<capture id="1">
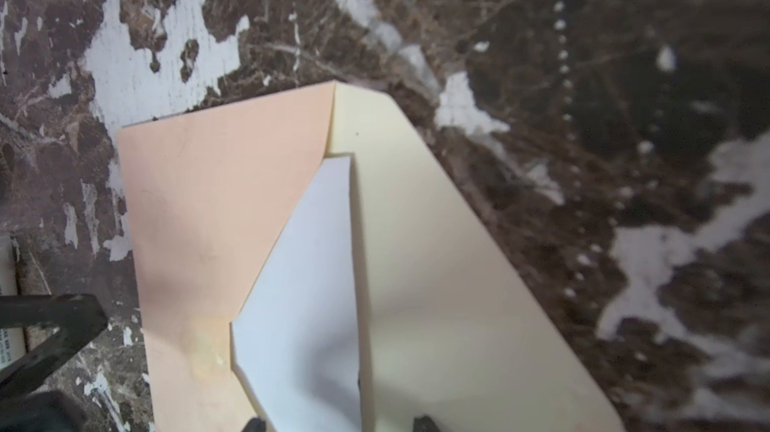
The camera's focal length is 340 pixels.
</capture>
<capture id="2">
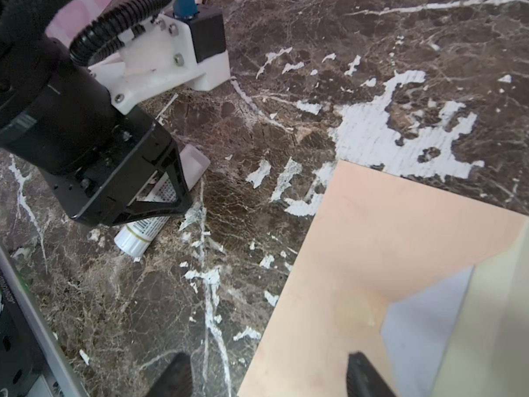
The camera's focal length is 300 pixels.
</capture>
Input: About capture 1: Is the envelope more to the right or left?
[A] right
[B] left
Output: B
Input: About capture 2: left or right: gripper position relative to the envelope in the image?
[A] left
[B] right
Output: A
